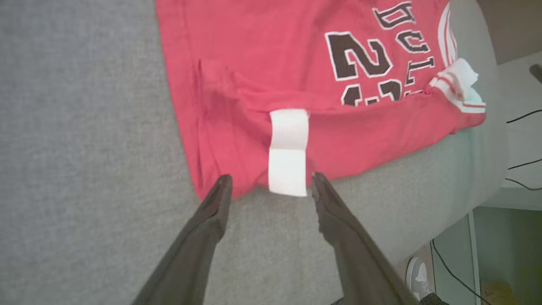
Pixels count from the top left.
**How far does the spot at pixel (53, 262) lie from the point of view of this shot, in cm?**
10.3 centimetres

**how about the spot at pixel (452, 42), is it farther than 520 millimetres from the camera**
No

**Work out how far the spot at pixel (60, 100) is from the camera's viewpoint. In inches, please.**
4.1 inches

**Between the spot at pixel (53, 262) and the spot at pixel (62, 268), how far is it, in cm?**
0.5 centimetres

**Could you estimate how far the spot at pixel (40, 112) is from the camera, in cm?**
10.1 centimetres

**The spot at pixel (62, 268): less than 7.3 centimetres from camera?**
No

